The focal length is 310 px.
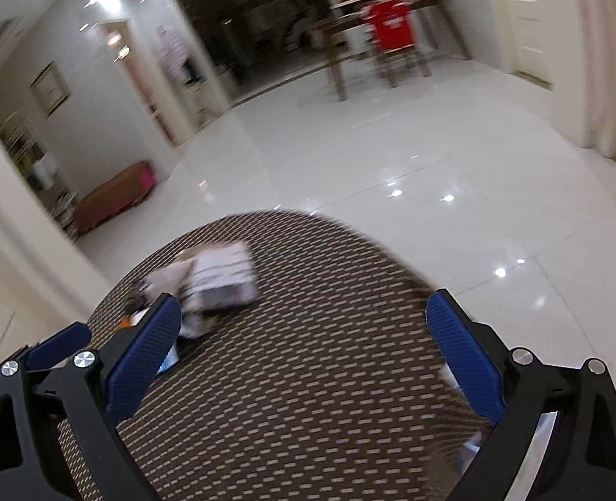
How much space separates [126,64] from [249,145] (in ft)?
8.17

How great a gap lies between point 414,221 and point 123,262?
2.19 metres

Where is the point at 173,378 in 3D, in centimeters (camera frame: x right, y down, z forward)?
(-15.6, 15.6, 31.9)

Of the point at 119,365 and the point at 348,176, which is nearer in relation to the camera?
the point at 119,365

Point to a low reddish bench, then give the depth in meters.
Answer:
(116, 196), 2.995 meters

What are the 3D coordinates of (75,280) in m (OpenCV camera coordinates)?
(-1.503, 0.253, 1.595)

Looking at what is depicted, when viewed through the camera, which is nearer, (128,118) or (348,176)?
(348,176)

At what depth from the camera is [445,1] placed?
2.22 meters

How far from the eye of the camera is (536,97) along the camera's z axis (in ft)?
5.26

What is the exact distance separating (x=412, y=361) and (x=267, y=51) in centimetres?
567.3

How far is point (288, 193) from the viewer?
6.346 ft

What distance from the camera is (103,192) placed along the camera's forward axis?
296.1 cm

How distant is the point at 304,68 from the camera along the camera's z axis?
14.368 feet

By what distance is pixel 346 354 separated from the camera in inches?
10.86

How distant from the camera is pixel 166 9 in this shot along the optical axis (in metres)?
3.25

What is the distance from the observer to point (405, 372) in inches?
9.48

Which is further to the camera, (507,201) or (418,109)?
(418,109)

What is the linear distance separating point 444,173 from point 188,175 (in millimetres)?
2485
